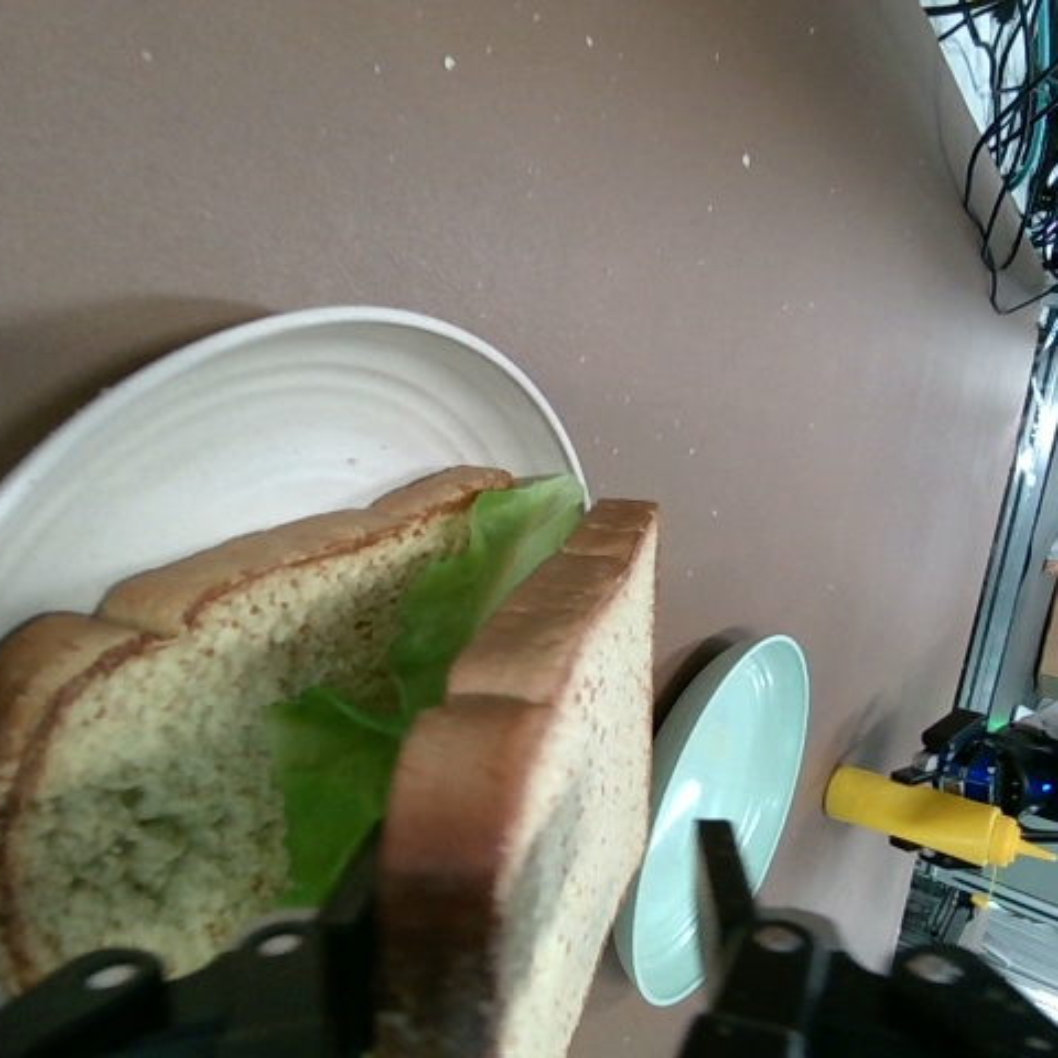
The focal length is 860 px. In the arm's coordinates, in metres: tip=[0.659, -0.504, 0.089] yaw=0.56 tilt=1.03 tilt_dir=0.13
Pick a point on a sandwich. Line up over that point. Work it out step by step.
Sandwich: pixel (417, 666)
Spot straight below the gripper: (352, 757)
Gap right in the picture ≈ 0.027 m
Gap up in the picture ≈ 0.008 m
Picture right, in the arm's axes = (cos(yaw), sin(yaw)) = (cos(0.56), sin(0.56)) = (0.847, 0.531)
Picture up, in the arm's axes = (-sin(yaw), cos(yaw)) = (-0.531, 0.847)
Move = gap right * picture right + gap up * picture up = 0.027 * (0.847, 0.531) + 0.008 * (-0.531, 0.847) = (0.019, 0.021) m
Goal = tip + move = (0.659, -0.504) + (0.019, 0.021) = (0.678, -0.483) m
Length of the move = sqrt(0.019^2 + 0.021^2) = 0.028 m
Lined up to begin with (within 0.02 m)? 0.028 >= 0.02, so no
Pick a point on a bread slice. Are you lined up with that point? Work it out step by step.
Bread slice: pixel (521, 783)
Spot straight below the gripper: (352, 757)
Gap right in the picture ≈ -0.021 m, after correcting for the viewing angle (in raw pixels, the point is right of the landing spot)
Gap up in the picture ≈ 0.042 m, after correcting for the viewing angle (in raw pixels, the point is below the landing spot)
Picture right, in the arm's axes = (cos(yaw), sin(yaw)) = (cos(0.56), sin(0.56)) = (0.847, 0.531)
Picture up, in the arm's axes = (-sin(yaw), cos(yaw)) = (-0.531, 0.847)
Move = gap right * picture right + gap up * picture up = -0.021 * (0.847, 0.531) + 0.042 * (-0.531, 0.847) = (-0.040, 0.024) m
Goal = tip + move = (0.659, -0.504) + (-0.040, 0.024) = (0.619, -0.480) m
Length of the move = sqrt((-0.040)^2 + 0.024^2) = 0.047 m
Lined up (within 0.02 m)? 0.047 >= 0.02, so no
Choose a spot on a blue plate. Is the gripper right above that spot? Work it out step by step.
Blue plate: pixel (730, 739)
Spot straight below the gripper: (352, 757)
Gap right in the picture ≈ 0.268 m
Gap up in the picture ≈ -0.190 m, after correcting for the viewing angle (in raw pixels, the point is above the landing spot)
Picture right, in the arm's axes = (cos(yaw), sin(yaw)) = (cos(0.56), sin(0.56)) = (0.847, 0.531)
Picture up, in the arm's axes = (-sin(yaw), cos(yaw)) = (-0.531, 0.847)
Move = gap right * picture right + gap up * picture up = 0.268 * (0.847, 0.531) + (-0.190) * (-0.531, 0.847) = (0.328, -0.019) m
Goal = tip + move = (0.659, -0.504) + (0.328, -0.019) = (0.987, -0.523) m
Length of the move = sqrt(0.328^2 + (-0.019)^2) = 0.329 m
Lined up (within 0.02 m)? 0.329 >= 0.02, so no
